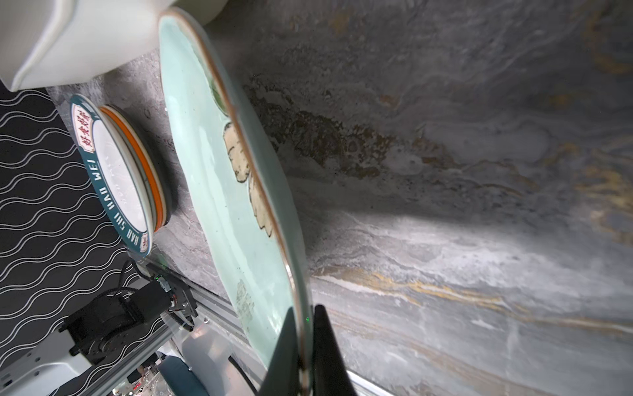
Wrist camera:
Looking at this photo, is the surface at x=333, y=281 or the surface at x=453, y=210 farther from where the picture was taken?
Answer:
the surface at x=333, y=281
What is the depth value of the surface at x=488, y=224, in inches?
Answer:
The camera is 3.7 inches from the surface at x=488, y=224.
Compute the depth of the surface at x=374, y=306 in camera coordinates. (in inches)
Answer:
I'd estimate 6.0 inches.
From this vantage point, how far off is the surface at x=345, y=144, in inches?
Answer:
Somewhere near 4.7 inches.
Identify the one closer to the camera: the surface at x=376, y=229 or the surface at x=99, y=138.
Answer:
That's the surface at x=376, y=229.
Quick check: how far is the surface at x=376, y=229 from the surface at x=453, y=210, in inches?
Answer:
Just about 1.6 inches.
